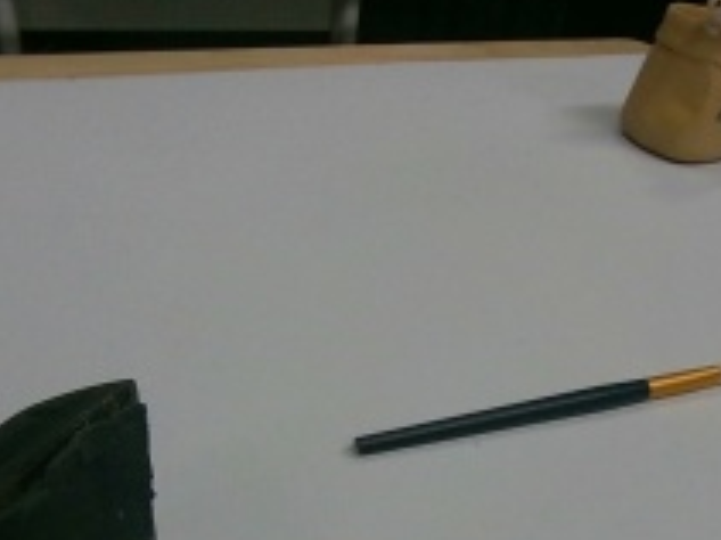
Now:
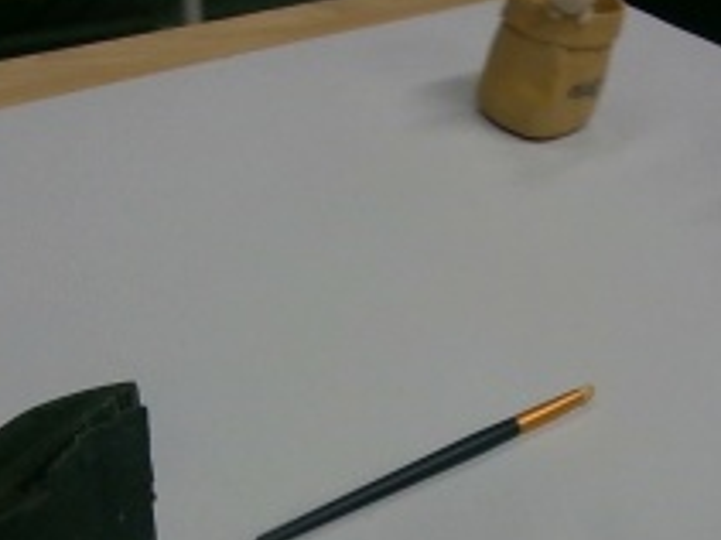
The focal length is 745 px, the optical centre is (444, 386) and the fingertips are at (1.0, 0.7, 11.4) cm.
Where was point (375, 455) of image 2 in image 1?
[489, 393]
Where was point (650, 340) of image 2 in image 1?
out of view
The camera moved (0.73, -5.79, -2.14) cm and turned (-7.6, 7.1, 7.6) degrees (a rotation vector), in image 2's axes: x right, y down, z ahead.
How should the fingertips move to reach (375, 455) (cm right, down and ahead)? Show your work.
In image 1: (489, 393)
Lens distortion: small
Corrected for the turn = (489, 393) rotated by (7.6, -7.1, -7.6) degrees = (391, 294)
Parallax in y = 294 - 455 = -161 px
Pixels from centre = 294 - 386 = -92 px
Depth = (focal length * move down - pixels from centre * move ahead) / parallax = (745 * (-5.79) - (-92) * (-2.14)) / (-161) = (-4313.55 - 196.88) / (-161) = -4510.43 / (-161) = 28.0 cm
Right of the camera = (x - centre x) * depth / focal length = (375 - 444) * 28.0 / 745 = -2.6 cm
Down from the camera = (y - centre y) * depth / focal length = (455 - 386) * 28.0 / 745 = 2.6 cm
From the fingertips = (right, down, depth) - fingertips = (-2.6, 2.6, 28.0) - (1.0, 0.7, 11.4) = (-3.6, 1.9, 16.6) cm
Is that point where the fingertips would close? no
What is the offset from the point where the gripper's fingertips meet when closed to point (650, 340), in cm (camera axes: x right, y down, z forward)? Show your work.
In image 1: out of view, so can't triangulate
Depth by eye ≈ 35.4 cm
Right of the camera = (x - centre x) * depth / focal length = (650 - 444) * 35.4 / 745 = 9.8 cm
Down from the camera = (y - centre y) * depth / focal length = (340 - 386) * 35.4 / 745 = -2.2 cm
From the fingertips = (right, down, depth) - fingertips = (9.8, -2.2, 35.4) - (1.0, 0.7, 11.4) = (8.8, -2.9, 24.0) cm
Is that point where the fingertips would close? no
